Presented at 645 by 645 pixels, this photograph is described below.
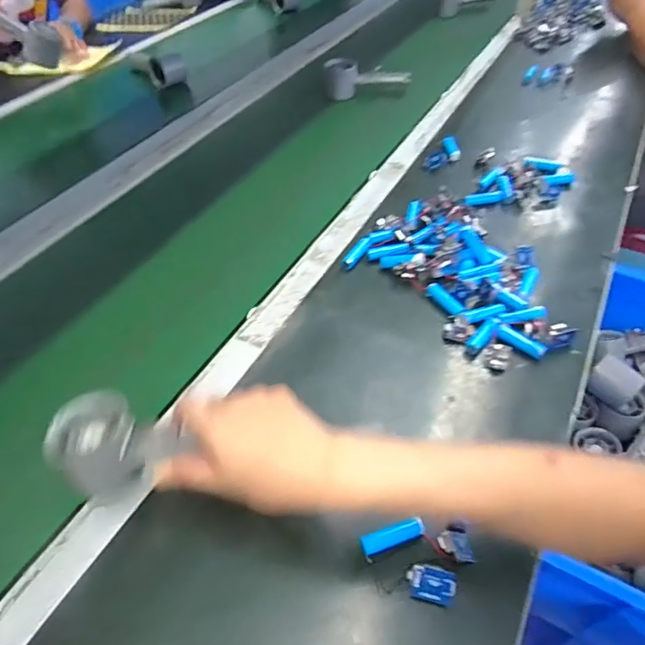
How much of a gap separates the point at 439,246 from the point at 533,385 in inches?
7.72

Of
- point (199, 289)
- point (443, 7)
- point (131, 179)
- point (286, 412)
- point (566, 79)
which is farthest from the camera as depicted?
point (443, 7)

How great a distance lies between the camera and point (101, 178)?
29.34 inches

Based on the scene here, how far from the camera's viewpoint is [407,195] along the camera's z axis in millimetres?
714

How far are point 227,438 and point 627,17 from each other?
43.85 inches

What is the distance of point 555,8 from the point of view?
1.102 m

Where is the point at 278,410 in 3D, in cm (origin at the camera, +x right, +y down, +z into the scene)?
(-3.2, 6.3, 36.2)

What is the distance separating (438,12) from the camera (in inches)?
44.57

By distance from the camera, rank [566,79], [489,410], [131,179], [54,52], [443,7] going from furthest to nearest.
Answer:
[443,7] > [566,79] > [54,52] > [131,179] > [489,410]

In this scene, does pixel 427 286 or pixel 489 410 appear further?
pixel 427 286

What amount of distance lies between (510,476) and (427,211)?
1.325 feet

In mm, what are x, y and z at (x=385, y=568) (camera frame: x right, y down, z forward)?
(48, 189, 387)

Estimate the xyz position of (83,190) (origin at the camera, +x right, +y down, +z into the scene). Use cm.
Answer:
(-34.3, -18.9, 72.3)

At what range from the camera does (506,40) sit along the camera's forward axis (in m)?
1.034

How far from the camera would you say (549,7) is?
1.110 meters

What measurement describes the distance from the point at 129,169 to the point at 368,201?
0.370m

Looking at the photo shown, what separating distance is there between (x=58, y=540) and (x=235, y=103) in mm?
771

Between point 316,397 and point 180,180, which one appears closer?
point 316,397

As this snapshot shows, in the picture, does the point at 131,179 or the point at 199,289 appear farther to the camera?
the point at 131,179

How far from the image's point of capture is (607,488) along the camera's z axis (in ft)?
1.007

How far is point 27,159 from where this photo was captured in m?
0.984

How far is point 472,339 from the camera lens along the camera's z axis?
20.58 inches

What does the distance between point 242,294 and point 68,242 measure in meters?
0.302
